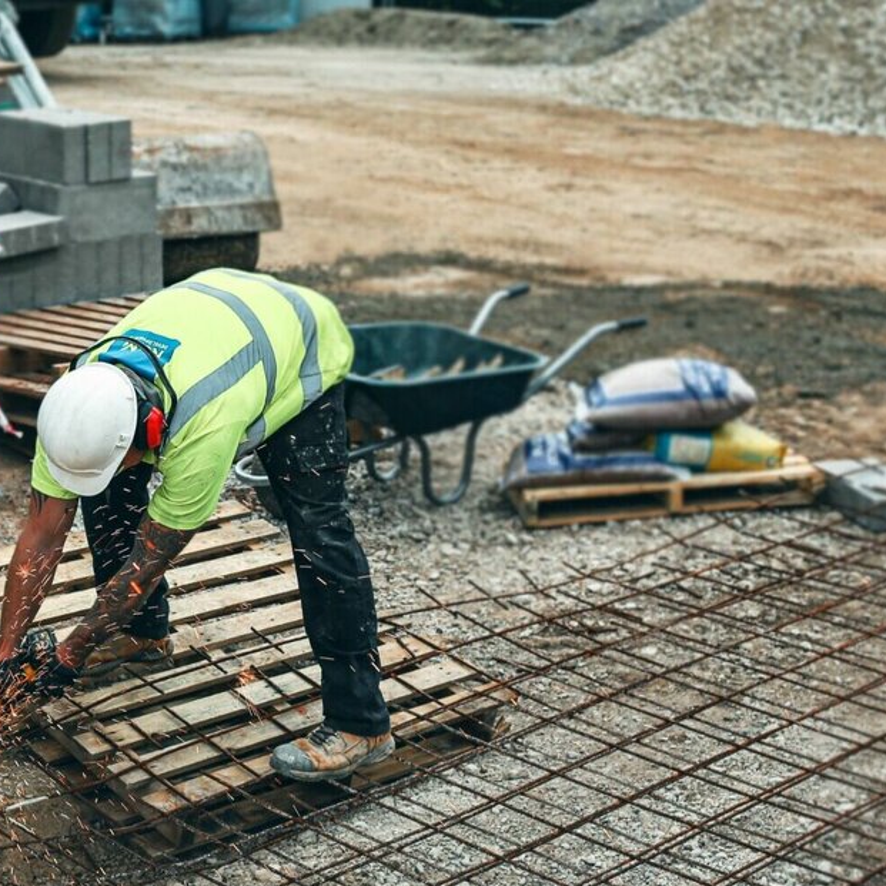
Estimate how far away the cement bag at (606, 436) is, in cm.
793.4
